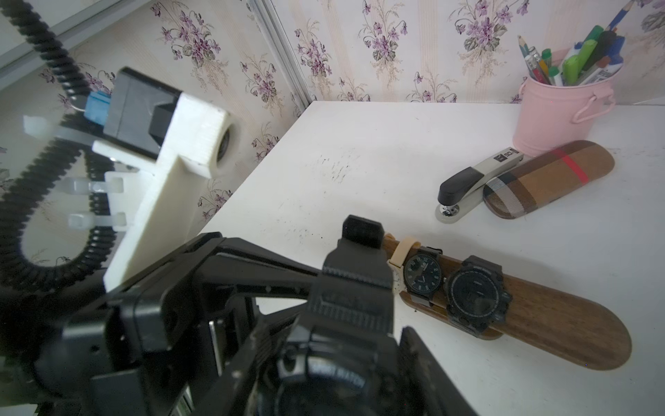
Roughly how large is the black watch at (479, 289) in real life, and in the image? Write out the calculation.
Physical size ~ 6.5 cm
Opposite edges: (464, 330), (490, 262)
Size in the image = sqrt((490 - 464)**2 + (330 - 262)**2) = 73 px
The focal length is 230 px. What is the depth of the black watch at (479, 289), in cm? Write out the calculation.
Depth = focal length * physical size / size in the image = 230 * 6.5 / 73 = 20.5 cm
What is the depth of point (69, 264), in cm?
11.4
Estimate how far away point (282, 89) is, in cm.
75.9
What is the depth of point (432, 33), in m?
0.488
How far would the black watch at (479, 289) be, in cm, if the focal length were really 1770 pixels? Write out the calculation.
Depth = focal length * physical size / size in the image = 1770 * 6.5 / 73 = 157.6 cm
